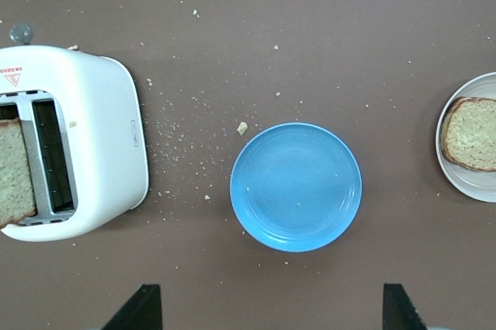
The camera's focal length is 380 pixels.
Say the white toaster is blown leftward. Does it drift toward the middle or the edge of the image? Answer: the edge
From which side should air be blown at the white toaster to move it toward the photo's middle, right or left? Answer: left
